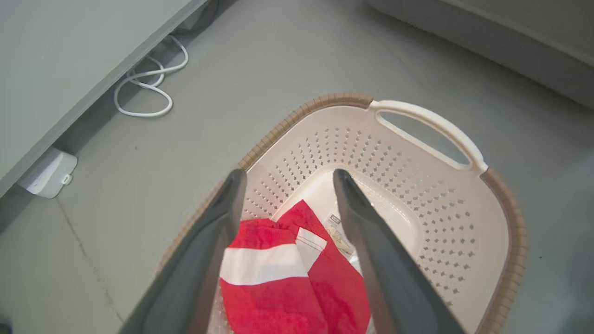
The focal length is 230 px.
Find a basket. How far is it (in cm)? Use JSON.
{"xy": [442, 200], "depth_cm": 24.7}
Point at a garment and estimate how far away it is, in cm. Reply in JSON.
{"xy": [293, 285], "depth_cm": 25.1}
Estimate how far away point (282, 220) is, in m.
0.325
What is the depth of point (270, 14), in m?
0.521
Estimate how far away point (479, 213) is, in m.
0.206
